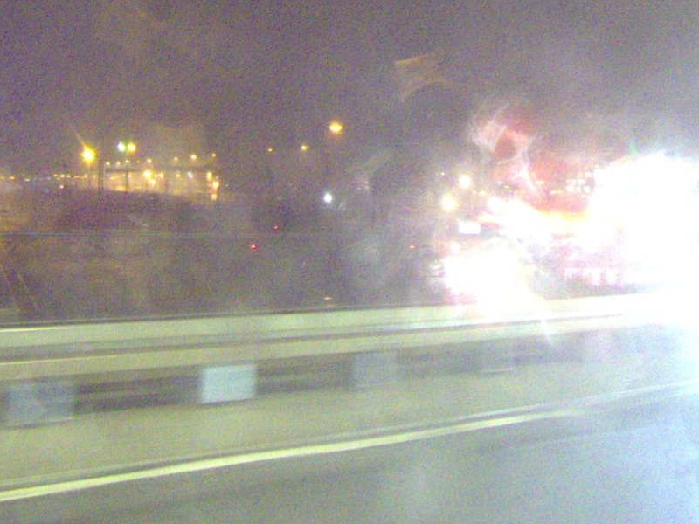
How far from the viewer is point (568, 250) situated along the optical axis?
1252 centimetres

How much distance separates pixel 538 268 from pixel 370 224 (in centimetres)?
305

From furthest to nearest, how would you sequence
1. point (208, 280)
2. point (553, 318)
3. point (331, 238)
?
point (331, 238) → point (208, 280) → point (553, 318)

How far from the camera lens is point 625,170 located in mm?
31397

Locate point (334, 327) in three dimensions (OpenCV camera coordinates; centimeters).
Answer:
(-12, 46, 652)

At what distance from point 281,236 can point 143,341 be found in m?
4.04

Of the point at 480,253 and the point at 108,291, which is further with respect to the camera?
the point at 480,253

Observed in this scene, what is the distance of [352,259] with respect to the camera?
10.3 m

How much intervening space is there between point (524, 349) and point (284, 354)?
272 cm

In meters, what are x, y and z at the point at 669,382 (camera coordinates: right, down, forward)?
(2.82, 1.01, 7.78)

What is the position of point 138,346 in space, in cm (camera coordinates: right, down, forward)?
(-138, 53, 561)

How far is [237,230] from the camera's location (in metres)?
9.25

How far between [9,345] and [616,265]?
10091 mm

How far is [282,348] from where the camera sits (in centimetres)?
623

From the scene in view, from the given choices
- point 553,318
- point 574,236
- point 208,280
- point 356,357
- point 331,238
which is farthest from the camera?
point 574,236

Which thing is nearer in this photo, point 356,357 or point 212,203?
point 356,357

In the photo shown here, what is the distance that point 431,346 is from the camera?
27.5 ft

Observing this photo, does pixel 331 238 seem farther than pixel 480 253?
No

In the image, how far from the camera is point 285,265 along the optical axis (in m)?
9.72

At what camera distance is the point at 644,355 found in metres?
8.69

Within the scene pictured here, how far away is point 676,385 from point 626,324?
2.65m

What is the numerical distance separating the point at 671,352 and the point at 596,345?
2.58 feet

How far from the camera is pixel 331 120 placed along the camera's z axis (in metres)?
38.8
